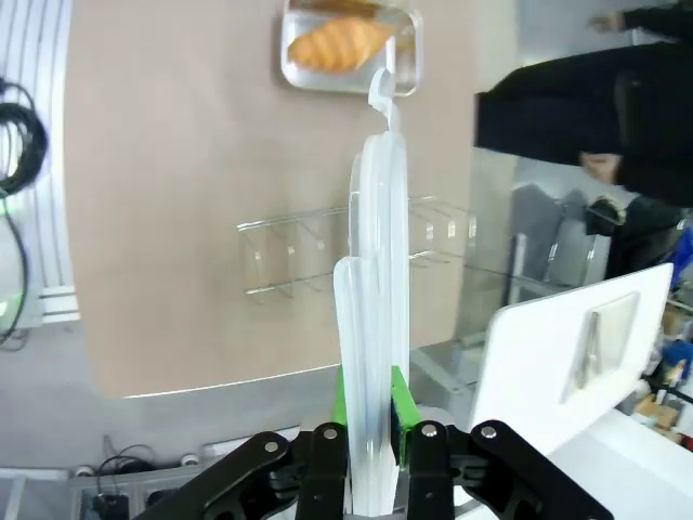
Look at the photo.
closest to lens, pixel (39, 488) or pixel (55, 157): Pixel (55, 157).
distance from pixel (208, 400) to pixel (482, 153): 161 cm.
nearer item, pixel (655, 334) vs pixel (40, 69): Pixel (40, 69).
pixel (482, 153) distance to camera: 171 cm.
pixel (55, 157) to pixel (655, 334) dist: 199 cm.
